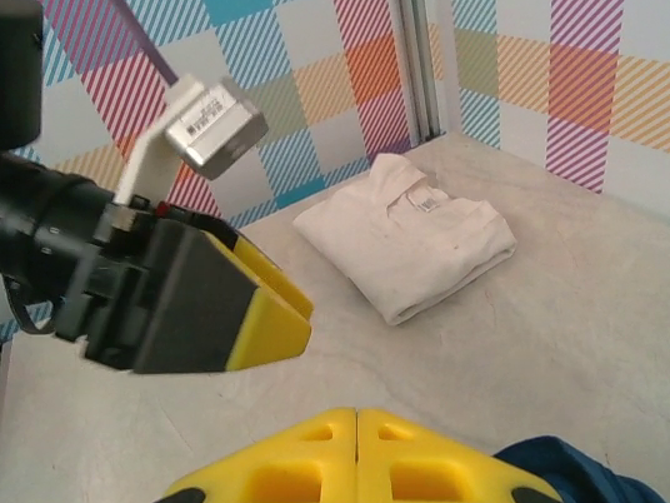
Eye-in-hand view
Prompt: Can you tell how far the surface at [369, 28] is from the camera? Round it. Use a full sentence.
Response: The surface at [369, 28] appears at a camera distance of 29 inches.

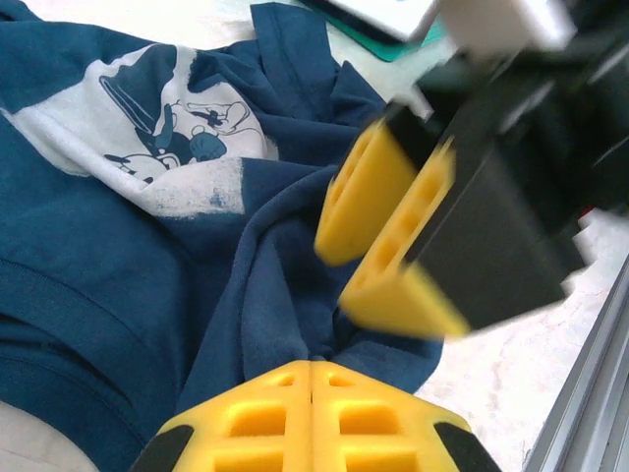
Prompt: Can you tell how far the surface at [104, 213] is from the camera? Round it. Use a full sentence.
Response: The surface at [104, 213] appears at a camera distance of 8 inches.

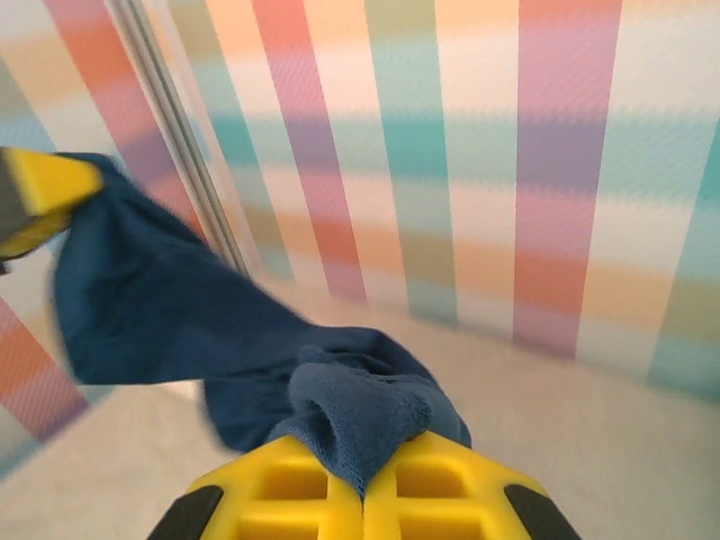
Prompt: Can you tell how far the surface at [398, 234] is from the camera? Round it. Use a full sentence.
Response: The surface at [398, 234] appears at a camera distance of 27 inches.

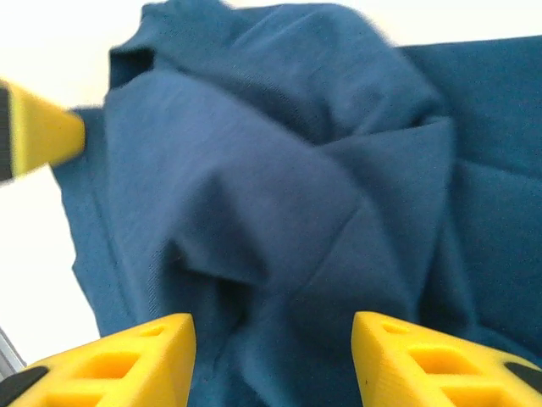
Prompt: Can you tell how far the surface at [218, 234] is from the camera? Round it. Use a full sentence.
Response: The surface at [218, 234] appears at a camera distance of 4 inches.

